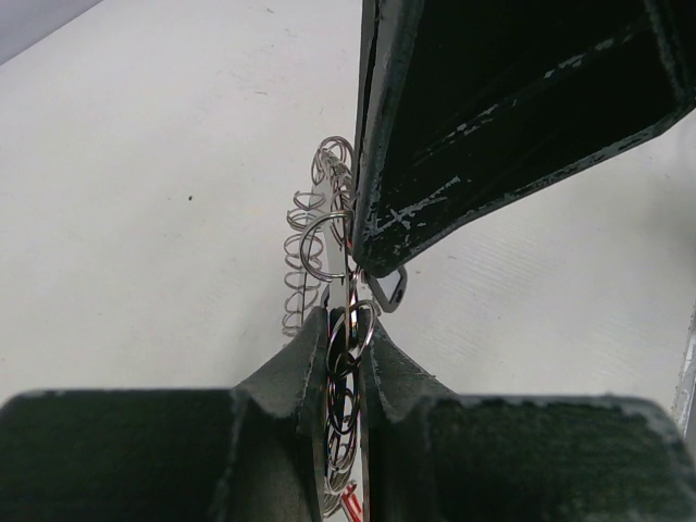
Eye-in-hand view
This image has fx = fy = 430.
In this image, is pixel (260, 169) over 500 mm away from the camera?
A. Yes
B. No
B
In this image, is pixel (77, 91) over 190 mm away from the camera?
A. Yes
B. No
A
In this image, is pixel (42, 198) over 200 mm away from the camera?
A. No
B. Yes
B
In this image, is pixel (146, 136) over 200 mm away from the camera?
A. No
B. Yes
B
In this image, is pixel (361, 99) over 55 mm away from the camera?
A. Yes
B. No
A
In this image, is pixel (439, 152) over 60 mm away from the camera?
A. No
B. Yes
B
